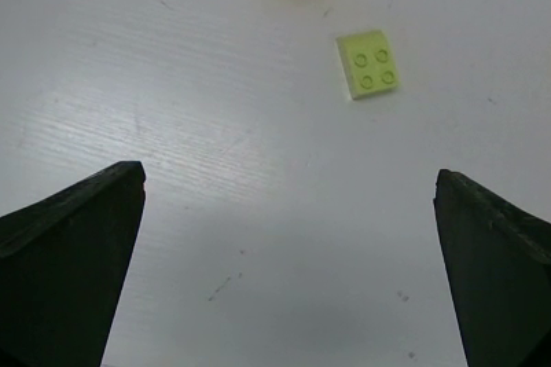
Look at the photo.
Tell me the gap between the fingertips and the pale green brick. (in m)
From the fingertips, the distance to the pale green brick comes to 0.24 metres.
